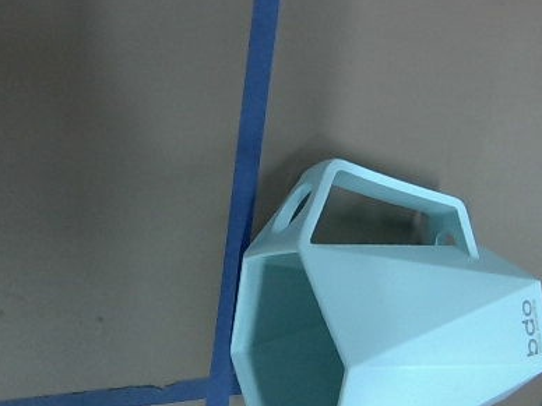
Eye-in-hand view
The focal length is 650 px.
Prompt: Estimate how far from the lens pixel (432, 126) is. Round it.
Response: 28 centimetres

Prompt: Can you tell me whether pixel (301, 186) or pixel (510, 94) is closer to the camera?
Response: pixel (301, 186)

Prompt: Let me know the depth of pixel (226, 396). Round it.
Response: 27 centimetres

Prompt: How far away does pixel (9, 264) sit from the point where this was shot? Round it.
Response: 22 centimetres

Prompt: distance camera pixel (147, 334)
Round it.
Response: 25 centimetres

